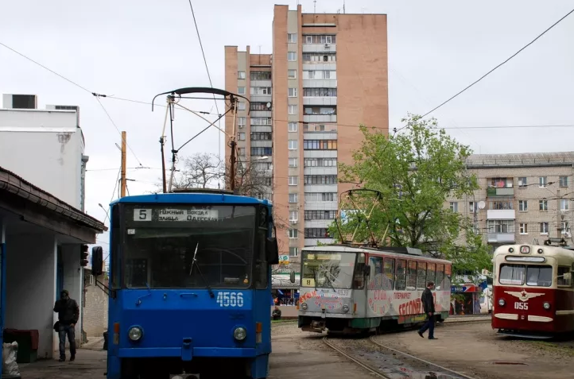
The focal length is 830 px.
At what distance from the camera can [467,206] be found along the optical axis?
250ft

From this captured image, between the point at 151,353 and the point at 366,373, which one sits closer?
the point at 151,353

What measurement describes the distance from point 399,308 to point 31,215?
1878 cm

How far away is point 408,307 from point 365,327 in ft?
17.0

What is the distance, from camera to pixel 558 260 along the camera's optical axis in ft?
83.2

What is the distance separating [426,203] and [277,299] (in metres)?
21.7

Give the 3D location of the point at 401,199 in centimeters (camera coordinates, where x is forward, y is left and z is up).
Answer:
(4852, -676, -61)

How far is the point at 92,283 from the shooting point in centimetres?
3313

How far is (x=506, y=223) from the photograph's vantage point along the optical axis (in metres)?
74.5

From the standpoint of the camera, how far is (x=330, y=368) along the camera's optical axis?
16.8 meters

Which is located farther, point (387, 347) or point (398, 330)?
point (398, 330)

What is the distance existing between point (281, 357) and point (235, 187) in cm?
1932

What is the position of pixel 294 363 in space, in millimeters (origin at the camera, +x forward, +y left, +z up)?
(18094, -166, -3813)

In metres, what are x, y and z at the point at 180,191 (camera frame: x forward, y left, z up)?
(12.54, 1.61, -0.04)

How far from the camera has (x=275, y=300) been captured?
63.9 metres

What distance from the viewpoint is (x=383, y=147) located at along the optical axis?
51653 mm

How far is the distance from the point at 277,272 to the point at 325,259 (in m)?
49.5

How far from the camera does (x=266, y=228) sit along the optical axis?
1167 centimetres

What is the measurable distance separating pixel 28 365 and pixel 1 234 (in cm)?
509

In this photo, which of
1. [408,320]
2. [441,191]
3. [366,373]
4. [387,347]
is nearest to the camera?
[366,373]

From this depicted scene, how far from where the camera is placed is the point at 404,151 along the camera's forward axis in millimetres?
51794

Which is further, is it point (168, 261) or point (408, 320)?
point (408, 320)

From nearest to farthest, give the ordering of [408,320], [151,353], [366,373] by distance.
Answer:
[151,353]
[366,373]
[408,320]
